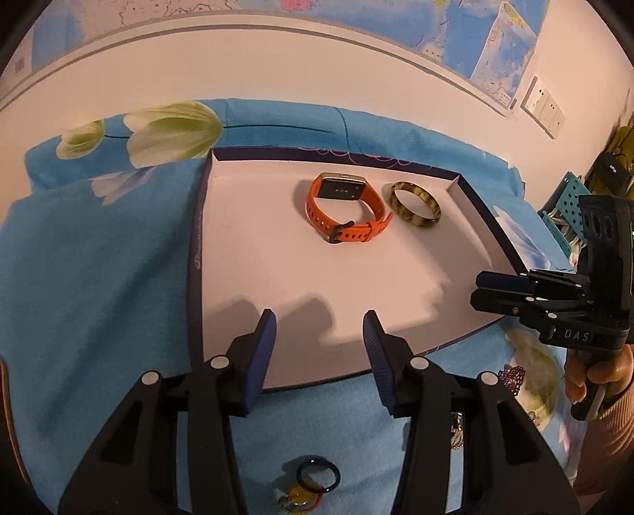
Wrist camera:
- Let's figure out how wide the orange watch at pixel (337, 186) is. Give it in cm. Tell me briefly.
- I'd estimate 7 cm.
